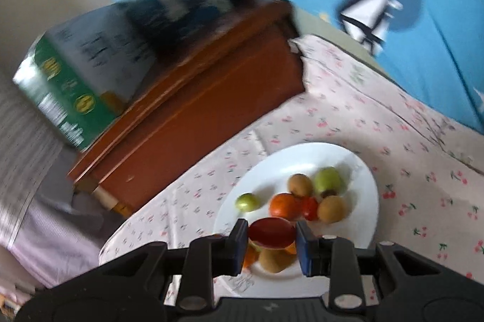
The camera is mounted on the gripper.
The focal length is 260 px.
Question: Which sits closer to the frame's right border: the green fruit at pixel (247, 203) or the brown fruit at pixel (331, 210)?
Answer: the brown fruit

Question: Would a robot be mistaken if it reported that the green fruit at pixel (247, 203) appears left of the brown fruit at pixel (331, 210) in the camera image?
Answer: no

